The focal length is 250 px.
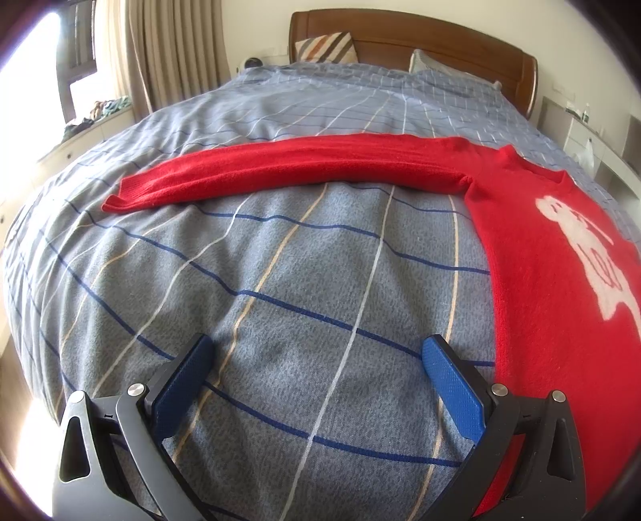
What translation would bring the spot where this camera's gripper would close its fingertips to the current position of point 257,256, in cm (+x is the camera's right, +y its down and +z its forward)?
(-3.2, -4.0, 0.0)

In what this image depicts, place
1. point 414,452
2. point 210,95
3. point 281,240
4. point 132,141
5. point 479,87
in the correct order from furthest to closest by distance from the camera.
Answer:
1. point 479,87
2. point 210,95
3. point 132,141
4. point 281,240
5. point 414,452

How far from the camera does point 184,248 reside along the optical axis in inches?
5.15

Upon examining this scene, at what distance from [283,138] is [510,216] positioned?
24.4 centimetres

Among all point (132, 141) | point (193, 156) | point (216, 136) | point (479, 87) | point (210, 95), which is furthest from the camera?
point (479, 87)

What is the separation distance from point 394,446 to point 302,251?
0.101 metres

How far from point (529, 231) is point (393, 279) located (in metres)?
0.131

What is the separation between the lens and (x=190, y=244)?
0.135 meters

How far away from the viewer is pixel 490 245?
12.3 centimetres

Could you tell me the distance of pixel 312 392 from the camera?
8.3 cm

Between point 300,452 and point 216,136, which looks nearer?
point 300,452

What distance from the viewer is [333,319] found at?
0.102 metres

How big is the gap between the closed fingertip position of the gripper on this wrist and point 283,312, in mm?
33

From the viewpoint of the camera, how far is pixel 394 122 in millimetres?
318

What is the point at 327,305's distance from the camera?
0.350 feet

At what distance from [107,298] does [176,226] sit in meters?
0.067

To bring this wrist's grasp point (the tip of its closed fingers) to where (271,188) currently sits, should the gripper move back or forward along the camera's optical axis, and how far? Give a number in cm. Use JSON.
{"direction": "forward", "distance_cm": 4.1}

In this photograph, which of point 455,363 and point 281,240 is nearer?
point 455,363

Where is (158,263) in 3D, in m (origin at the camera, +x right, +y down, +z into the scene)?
(-0.090, -0.002, 0.120)

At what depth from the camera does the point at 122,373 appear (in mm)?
76

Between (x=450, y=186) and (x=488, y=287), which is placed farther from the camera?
(x=450, y=186)

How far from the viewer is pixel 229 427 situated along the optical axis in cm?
7.2

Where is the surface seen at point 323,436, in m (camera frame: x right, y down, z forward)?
(0.002, 0.061, 0.073)

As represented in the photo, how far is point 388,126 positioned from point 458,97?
0.915 meters

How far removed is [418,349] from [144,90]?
1.959 m

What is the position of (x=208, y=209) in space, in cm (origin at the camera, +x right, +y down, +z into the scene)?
(-8.0, -4.2, 16.7)

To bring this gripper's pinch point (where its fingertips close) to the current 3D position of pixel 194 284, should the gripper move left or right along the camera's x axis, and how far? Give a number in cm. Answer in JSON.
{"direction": "left", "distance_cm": 6.2}
